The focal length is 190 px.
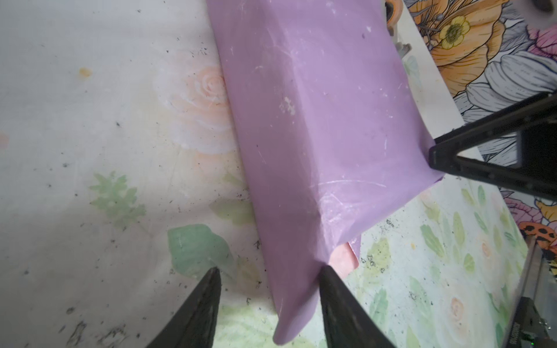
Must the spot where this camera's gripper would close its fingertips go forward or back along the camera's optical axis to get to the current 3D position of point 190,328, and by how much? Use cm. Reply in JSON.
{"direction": "back", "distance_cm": 3.2}

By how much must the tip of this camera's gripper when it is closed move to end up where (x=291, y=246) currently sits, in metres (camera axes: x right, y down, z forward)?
(0.011, -0.011, 0.012)

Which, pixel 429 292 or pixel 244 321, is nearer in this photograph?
pixel 244 321

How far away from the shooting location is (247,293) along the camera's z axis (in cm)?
13.8

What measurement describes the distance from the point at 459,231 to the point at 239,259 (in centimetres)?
35.0

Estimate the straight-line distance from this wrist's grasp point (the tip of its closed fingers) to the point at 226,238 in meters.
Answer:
0.057

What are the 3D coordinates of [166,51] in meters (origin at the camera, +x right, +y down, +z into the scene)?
(-0.087, -0.090, 0.162)

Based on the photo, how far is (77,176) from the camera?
11.4 centimetres

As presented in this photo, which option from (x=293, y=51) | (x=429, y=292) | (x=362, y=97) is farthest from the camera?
(x=429, y=292)

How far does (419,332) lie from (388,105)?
22.2cm

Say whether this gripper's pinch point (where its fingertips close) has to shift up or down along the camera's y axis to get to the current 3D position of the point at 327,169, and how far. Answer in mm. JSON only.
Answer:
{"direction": "up", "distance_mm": 50}

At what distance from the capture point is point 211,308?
0.082 meters

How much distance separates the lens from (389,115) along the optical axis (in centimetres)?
13.7

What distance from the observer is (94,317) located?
0.332ft

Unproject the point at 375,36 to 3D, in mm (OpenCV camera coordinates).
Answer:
(87, -101, 162)

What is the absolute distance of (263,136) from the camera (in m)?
0.121

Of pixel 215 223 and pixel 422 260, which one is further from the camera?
pixel 422 260

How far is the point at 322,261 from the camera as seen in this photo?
0.299 feet

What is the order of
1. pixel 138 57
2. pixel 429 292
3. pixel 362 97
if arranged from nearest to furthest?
1. pixel 362 97
2. pixel 138 57
3. pixel 429 292

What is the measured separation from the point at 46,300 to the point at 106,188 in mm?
55

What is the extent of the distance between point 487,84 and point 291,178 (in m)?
0.650

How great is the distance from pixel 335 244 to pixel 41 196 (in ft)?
0.509

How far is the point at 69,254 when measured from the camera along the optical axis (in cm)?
10.4

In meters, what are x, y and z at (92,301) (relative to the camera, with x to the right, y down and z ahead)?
(-0.094, 0.066, 0.102)

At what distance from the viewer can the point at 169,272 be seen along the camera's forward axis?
121 mm

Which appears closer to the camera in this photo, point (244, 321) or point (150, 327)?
point (150, 327)

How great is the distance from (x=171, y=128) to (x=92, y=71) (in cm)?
5.9
